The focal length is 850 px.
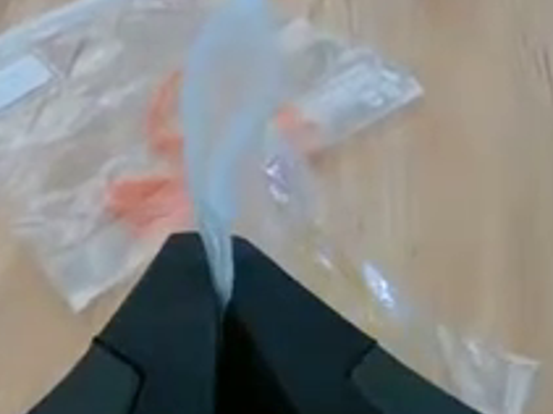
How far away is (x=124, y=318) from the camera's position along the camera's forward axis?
79 millimetres

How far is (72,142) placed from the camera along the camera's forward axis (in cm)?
32.6

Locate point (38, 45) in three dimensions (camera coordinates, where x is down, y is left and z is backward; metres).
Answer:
(-0.072, 0.108, -0.368)

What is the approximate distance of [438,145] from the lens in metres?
0.327

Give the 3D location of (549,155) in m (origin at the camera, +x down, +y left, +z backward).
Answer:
(-0.019, -0.096, -0.323)

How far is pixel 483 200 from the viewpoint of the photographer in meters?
0.309

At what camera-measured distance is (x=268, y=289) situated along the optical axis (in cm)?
8.9

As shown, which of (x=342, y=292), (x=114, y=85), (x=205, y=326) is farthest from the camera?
(x=114, y=85)

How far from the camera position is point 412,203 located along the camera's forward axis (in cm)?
30.8

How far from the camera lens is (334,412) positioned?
6.6 centimetres

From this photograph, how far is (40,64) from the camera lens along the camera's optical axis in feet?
1.178

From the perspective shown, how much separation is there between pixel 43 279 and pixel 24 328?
20mm

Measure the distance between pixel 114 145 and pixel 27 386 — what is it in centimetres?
10.6

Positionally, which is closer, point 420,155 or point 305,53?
point 420,155

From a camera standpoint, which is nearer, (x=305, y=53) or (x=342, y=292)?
(x=342, y=292)

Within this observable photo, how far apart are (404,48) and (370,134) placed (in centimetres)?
5.8

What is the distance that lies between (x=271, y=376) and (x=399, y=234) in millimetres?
228

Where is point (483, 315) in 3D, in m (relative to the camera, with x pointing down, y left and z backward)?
(0.033, -0.062, -0.277)

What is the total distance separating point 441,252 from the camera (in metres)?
0.293

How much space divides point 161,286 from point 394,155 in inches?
9.56

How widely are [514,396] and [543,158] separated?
0.100 metres

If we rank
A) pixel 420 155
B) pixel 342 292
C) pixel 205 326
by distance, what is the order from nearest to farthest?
1. pixel 205 326
2. pixel 342 292
3. pixel 420 155
